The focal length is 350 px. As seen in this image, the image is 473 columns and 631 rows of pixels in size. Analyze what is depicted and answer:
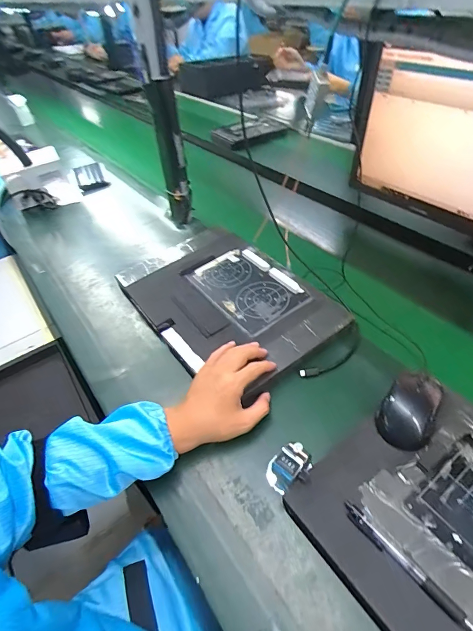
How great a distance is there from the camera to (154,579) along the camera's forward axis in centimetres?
51.0

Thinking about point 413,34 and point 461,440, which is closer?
point 413,34

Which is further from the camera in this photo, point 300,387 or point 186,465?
point 300,387

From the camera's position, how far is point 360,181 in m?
0.767

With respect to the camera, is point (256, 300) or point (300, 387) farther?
point (256, 300)

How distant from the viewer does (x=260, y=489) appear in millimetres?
423

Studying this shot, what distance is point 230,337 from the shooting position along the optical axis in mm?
562

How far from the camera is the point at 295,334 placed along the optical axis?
54.6 cm

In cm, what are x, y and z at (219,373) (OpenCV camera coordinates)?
(-2.2, 7.6, 46.5)

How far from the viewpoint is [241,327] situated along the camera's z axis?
572 mm

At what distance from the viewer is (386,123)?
70.7 centimetres

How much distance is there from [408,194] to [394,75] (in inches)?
8.74

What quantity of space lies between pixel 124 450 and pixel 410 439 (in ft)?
1.097

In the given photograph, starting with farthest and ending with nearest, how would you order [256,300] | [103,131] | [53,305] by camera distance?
[103,131] → [53,305] → [256,300]

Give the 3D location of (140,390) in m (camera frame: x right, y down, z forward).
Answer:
(-0.148, 0.116, 0.545)

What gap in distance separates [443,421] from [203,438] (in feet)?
0.975

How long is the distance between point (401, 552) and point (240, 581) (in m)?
0.163

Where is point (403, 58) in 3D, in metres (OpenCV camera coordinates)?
(0.299, -0.460, 0.634)

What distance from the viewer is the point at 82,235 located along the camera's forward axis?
32.96 inches

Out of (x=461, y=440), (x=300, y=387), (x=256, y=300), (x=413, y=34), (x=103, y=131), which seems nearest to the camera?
(x=413, y=34)

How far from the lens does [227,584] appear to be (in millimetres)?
358

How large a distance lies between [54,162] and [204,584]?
38.03 inches

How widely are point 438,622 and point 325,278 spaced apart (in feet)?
1.523
